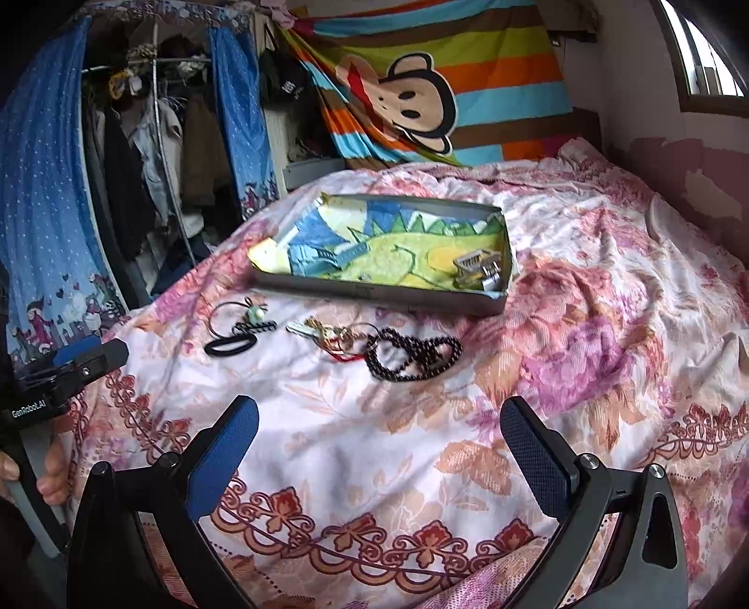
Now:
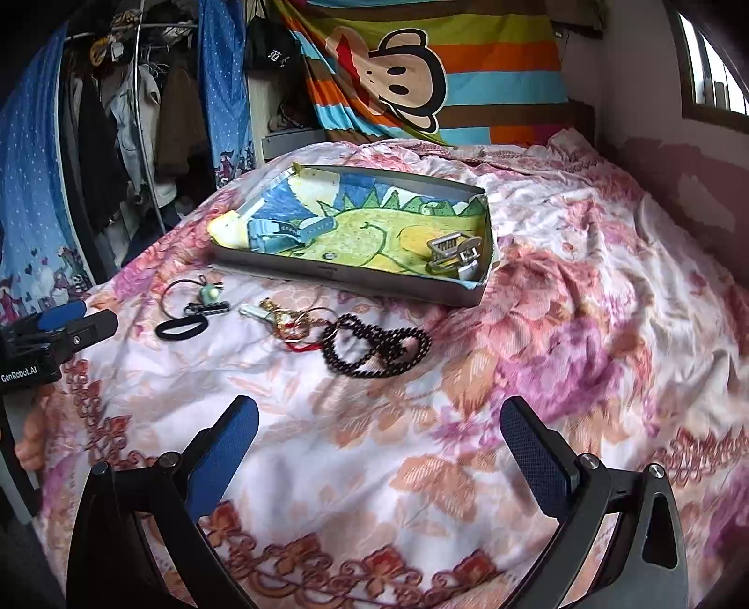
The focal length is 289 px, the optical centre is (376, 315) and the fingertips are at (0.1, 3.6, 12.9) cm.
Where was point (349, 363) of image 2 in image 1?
[391, 369]
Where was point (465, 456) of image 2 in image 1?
[498, 441]
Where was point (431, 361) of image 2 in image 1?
[464, 362]
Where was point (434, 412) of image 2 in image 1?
[470, 401]
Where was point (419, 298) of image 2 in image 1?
[449, 310]
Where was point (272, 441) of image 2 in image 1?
[327, 436]
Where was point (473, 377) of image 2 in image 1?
[501, 372]
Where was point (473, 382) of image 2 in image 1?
[501, 376]
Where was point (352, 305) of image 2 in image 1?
[389, 320]
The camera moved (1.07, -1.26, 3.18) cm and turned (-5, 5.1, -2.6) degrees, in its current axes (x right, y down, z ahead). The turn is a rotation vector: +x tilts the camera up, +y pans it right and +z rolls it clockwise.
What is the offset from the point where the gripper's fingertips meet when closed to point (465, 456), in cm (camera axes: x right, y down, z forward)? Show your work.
In image 1: (498, 441)
Lens distortion: large, but it has little effect on this depth
With the camera's turn undone = (498, 441) rotated by (5, -5.1, 2.6) degrees = (460, 413)
Disparity in y = 413 - 456 = -43 px
Pixels from centre = 413 - 315 = 98 px
Depth = (focal length * move down - pixels from centre * move ahead) / disparity = (289 * (-1.26) - 98 * 3.18) / (-43) = (-364.14 - 311.64) / (-43) = -675.78 / (-43) = 15.7 cm
Right of the camera: about 5.5 cm
Down from the camera: about 8.7 cm
From the fingertips = (right, down, depth) - fingertips = (5.5, 8.7, 15.7) - (0.1, 3.6, 12.9) = (5.4, 5.1, 2.8) cm
Is that point where the fingertips would close? no
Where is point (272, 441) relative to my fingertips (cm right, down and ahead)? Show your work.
In image 1: (327, 436)
Lens distortion: too large to triangulate
Estimated depth: about 15.3 cm
Right of the camera: about -6.2 cm
Down from the camera: about 7.5 cm
From the fingertips = (right, down, depth) - fingertips = (-6.2, 7.5, 15.3) - (0.1, 3.6, 12.9) = (-6.3, 3.9, 2.4) cm
Is that point where the fingertips would close? no
